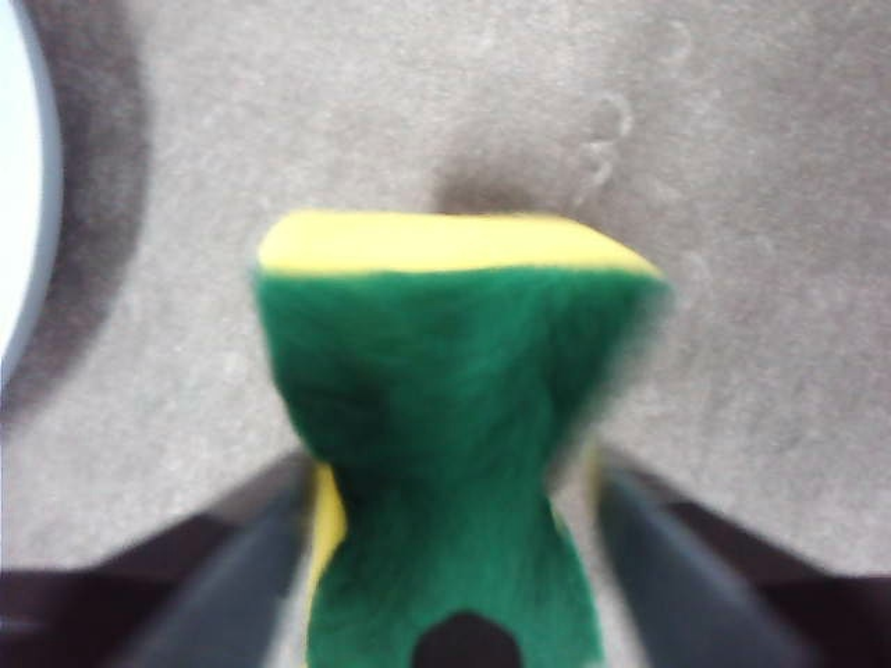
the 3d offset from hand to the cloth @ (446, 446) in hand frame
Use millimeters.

To touch the cloth @ (446, 446), the robot must shift its gripper 2 mm to the left, 5 mm up and 5 mm back.

